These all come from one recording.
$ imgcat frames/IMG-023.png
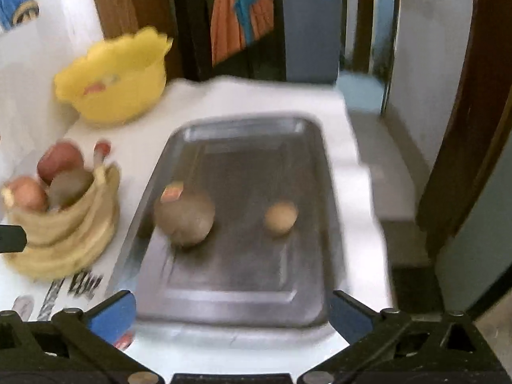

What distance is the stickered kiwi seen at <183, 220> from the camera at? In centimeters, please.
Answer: 25.5 centimetres
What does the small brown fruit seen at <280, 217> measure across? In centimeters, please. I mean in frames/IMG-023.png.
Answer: 2.8 centimetres
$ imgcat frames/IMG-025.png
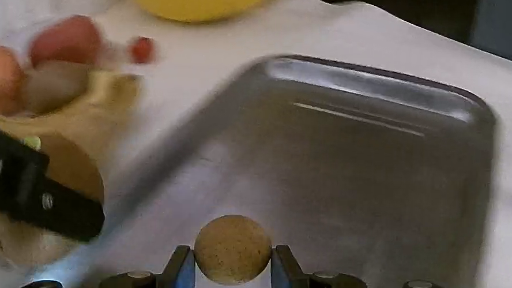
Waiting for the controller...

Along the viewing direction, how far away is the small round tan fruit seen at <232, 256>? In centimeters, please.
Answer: 14.2 centimetres
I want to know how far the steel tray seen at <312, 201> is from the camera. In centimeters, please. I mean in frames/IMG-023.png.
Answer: 29.8 centimetres
